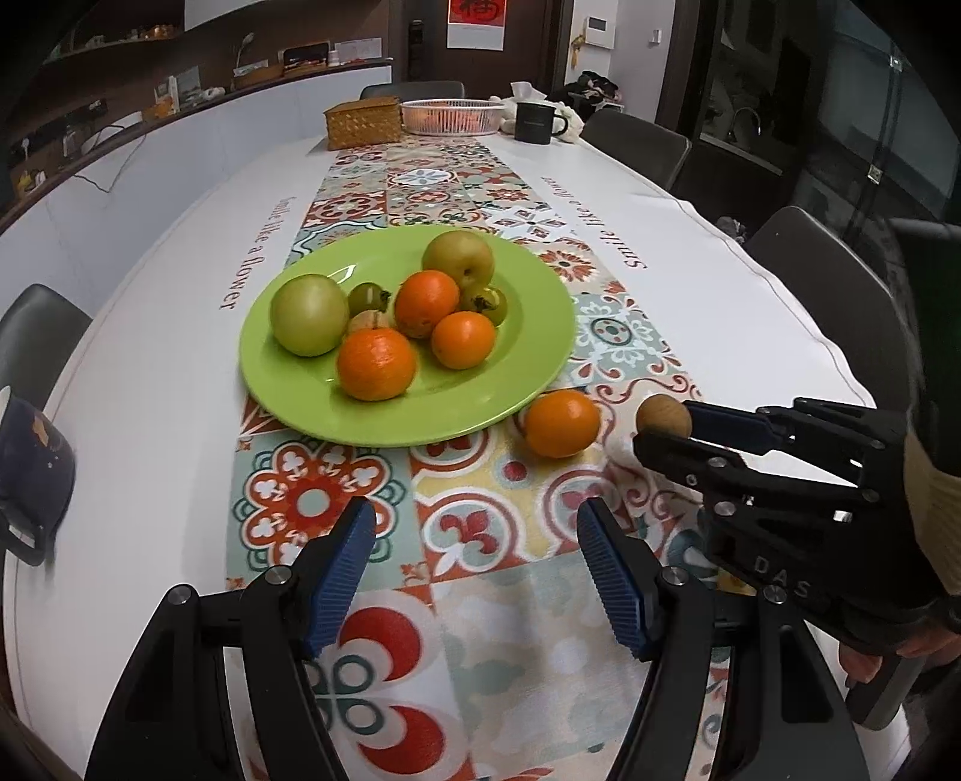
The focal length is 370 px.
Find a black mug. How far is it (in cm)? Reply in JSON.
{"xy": [538, 122], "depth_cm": 61.4}
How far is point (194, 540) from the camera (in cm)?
14.0
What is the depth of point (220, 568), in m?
0.134
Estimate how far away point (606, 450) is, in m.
0.188
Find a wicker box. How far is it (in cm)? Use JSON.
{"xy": [361, 122], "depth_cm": 56.5}
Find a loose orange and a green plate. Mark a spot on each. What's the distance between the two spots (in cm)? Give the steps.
Loose orange: at (563, 422), depth ≈ 16.5 cm
Green plate: at (517, 385), depth ≈ 18.7 cm
Difference in the image plane ≈ 2.6 cm
Depth difference = 18.7 - 16.5 = 2.2 cm
Total distance = √(difference in the image plane² + depth difference²) = √(2.6² + 2.2²) = 3.4 cm
